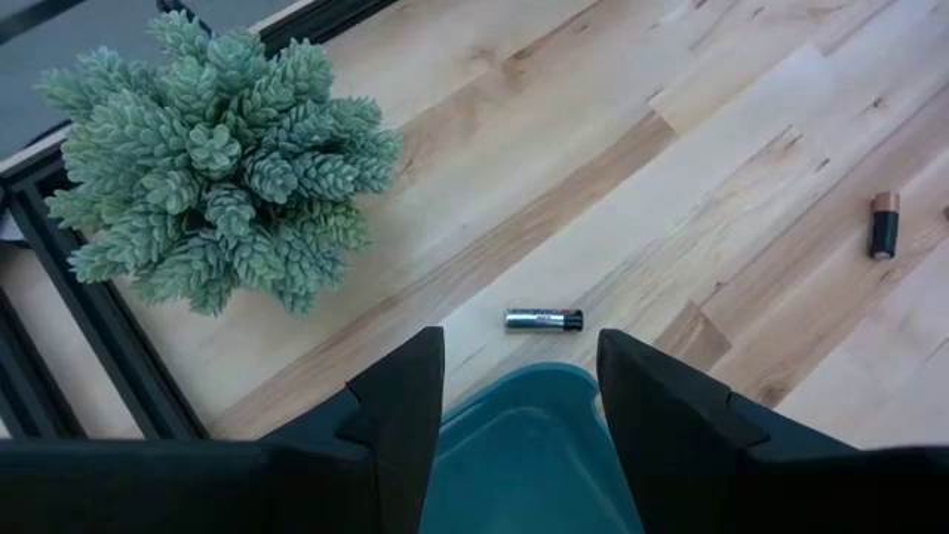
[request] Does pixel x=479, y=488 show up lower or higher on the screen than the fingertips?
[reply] lower
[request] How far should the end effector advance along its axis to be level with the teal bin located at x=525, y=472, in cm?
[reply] 13.1 centimetres
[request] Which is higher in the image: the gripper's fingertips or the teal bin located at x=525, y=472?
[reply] the gripper's fingertips
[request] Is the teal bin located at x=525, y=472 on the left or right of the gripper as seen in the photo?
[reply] right
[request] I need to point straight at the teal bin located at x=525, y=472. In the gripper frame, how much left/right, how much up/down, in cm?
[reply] 1.7 centimetres right, then 15.5 centimetres down
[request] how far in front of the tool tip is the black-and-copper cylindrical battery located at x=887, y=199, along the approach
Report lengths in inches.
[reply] 9.6 inches
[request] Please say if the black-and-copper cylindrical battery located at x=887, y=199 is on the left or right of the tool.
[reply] right
